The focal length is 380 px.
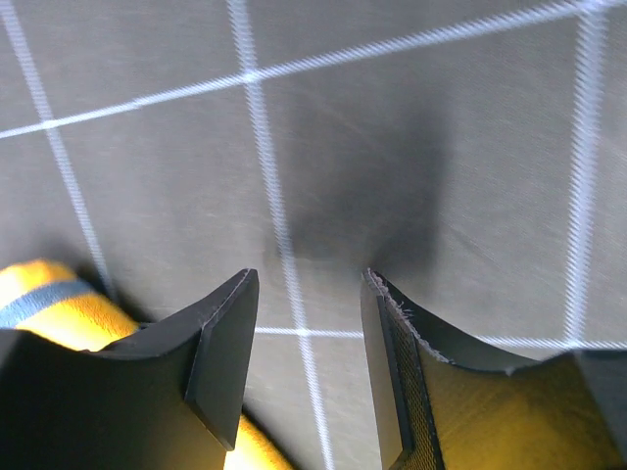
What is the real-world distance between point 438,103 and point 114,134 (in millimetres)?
137

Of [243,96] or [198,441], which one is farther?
[243,96]

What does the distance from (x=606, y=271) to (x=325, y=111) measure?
108 mm

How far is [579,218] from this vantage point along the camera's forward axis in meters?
0.121

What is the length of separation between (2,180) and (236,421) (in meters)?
0.190

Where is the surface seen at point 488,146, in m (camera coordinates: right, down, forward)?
(0.056, -0.028, 0.122)

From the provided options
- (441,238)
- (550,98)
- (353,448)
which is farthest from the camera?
(353,448)

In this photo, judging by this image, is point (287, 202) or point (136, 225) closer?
point (287, 202)

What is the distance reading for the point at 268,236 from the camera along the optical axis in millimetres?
161

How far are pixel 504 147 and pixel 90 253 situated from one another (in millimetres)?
199

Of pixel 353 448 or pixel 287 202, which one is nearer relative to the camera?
pixel 287 202

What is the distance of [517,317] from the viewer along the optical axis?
0.139m

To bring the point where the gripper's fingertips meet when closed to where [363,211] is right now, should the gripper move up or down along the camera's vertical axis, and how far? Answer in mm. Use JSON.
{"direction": "up", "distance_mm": 26}

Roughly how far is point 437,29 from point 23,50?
0.578 ft

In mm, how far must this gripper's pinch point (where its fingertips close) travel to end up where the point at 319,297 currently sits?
18

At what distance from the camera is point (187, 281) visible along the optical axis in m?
0.186

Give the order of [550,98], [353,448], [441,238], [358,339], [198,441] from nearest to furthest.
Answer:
[198,441] → [550,98] → [441,238] → [358,339] → [353,448]

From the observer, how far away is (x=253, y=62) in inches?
5.40

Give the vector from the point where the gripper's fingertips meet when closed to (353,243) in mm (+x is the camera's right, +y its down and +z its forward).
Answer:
(18, -15, 0)

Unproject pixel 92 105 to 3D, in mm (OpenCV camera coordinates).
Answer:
(-98, -57, 167)

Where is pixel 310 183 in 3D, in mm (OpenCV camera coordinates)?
(-2, -19, 147)

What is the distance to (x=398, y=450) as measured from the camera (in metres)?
0.087

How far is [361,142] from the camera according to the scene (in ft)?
0.443

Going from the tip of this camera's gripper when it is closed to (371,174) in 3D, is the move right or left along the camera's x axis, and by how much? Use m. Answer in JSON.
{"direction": "right", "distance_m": 0.023}

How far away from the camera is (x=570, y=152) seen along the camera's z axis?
11.6 centimetres

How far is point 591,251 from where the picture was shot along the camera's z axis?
0.123 m

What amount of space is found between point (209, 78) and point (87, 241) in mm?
114
